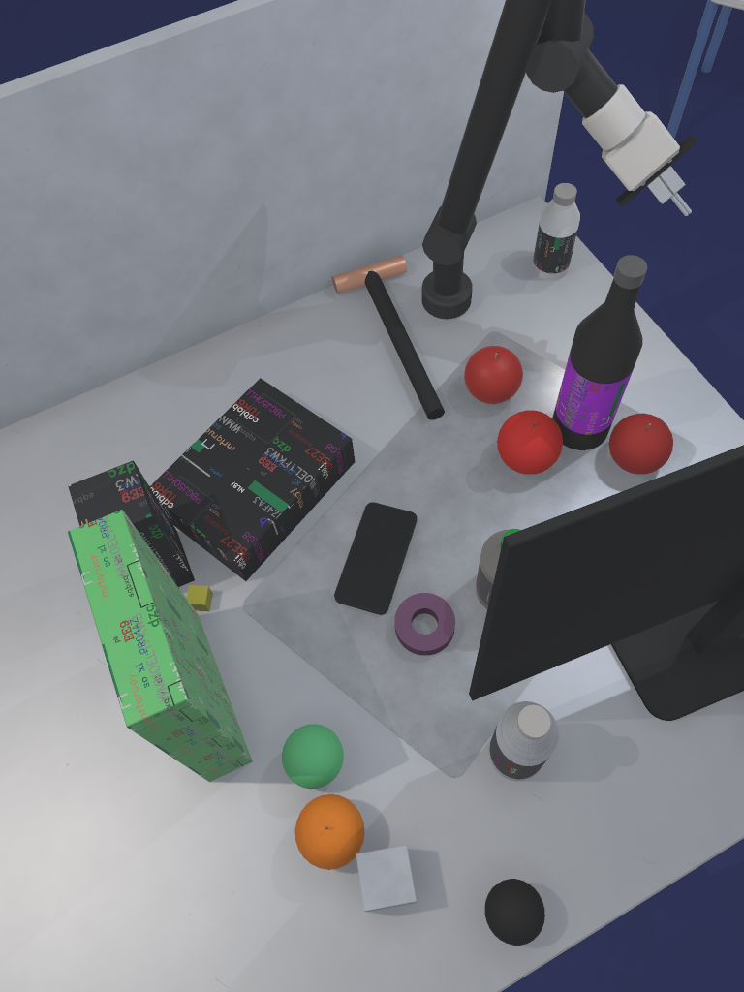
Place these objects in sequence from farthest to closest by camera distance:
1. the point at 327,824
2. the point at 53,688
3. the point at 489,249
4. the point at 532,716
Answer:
the point at 489,249 > the point at 53,688 > the point at 327,824 > the point at 532,716

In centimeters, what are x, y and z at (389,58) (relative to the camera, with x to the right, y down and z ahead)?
(2.1, -51.8, 96.0)

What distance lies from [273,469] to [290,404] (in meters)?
0.098

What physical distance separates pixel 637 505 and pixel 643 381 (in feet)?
2.217

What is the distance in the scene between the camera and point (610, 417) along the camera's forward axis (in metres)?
1.015

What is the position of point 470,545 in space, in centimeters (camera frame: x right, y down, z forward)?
(12.3, 6.3, 101.6)

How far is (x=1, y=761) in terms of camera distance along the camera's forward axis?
923mm

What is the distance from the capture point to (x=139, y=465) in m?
1.098

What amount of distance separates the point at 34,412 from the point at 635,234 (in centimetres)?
174.4

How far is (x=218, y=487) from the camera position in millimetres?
1005

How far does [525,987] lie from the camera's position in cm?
143.6

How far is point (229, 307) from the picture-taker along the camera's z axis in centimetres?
116.1

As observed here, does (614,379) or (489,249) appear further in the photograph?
(489,249)

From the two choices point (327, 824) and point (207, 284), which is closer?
point (327, 824)

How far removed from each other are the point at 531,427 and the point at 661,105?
1978mm

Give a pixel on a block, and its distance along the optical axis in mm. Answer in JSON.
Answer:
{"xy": [386, 878], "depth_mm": 801}

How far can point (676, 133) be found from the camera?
2425 mm

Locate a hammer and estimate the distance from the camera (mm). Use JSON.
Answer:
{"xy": [393, 325], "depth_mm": 1153}

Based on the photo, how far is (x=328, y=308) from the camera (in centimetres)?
120.8
